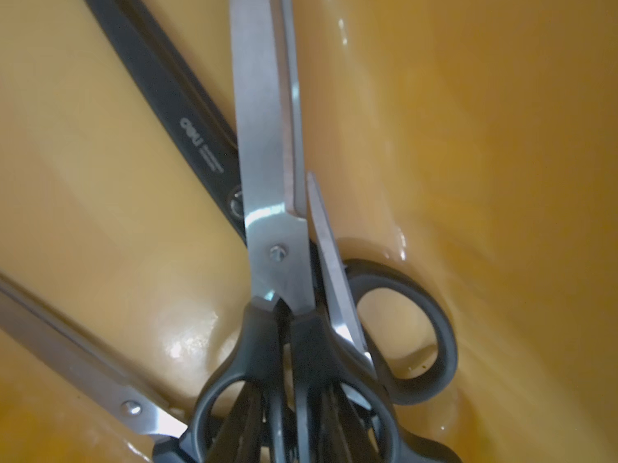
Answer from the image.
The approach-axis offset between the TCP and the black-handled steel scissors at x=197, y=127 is 1 centimeter.
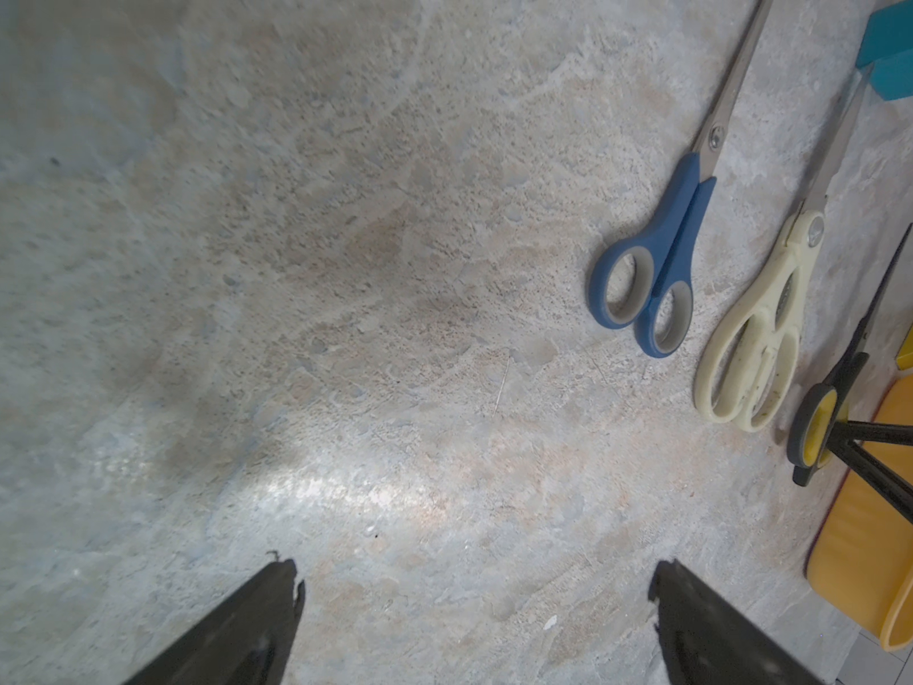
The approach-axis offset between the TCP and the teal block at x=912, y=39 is 18 centimeters.
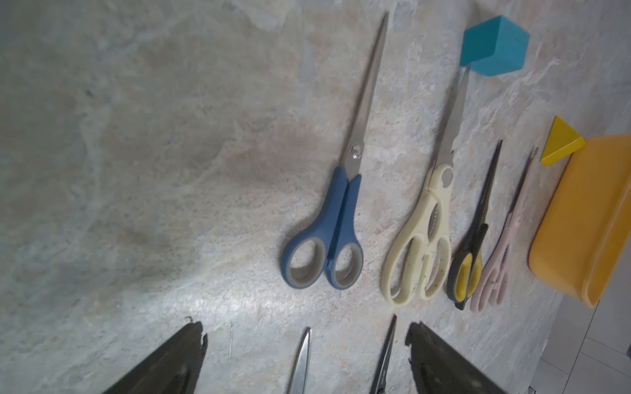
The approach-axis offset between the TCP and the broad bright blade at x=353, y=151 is 8 centimeters.
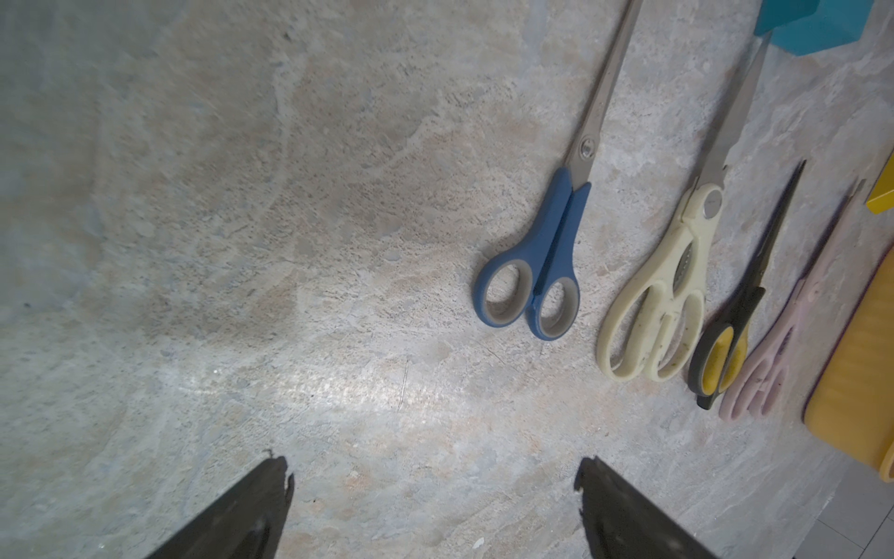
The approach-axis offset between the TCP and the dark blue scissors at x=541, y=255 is 8 centimeters.
